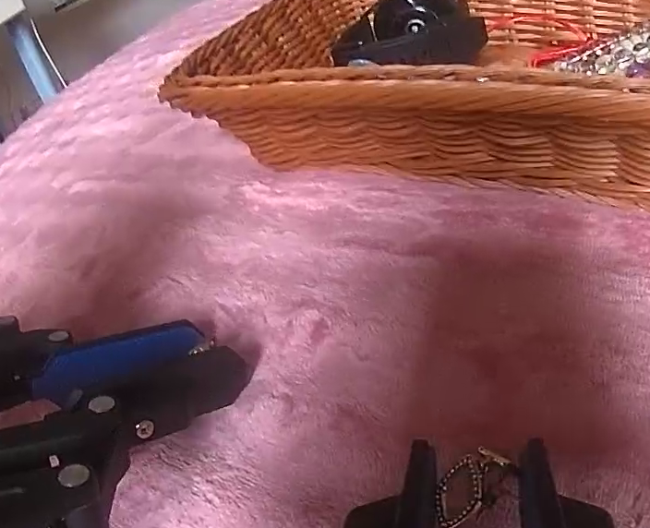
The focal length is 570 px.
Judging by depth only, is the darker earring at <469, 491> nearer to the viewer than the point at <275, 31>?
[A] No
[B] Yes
B
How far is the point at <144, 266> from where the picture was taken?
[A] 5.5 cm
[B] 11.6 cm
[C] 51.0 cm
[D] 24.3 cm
D
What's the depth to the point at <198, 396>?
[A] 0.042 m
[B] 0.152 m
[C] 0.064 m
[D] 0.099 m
B
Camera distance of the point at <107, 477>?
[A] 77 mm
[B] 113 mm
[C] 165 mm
B
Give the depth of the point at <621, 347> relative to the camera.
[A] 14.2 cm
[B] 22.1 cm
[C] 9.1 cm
A
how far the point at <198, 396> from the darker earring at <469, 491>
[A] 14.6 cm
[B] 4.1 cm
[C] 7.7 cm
C
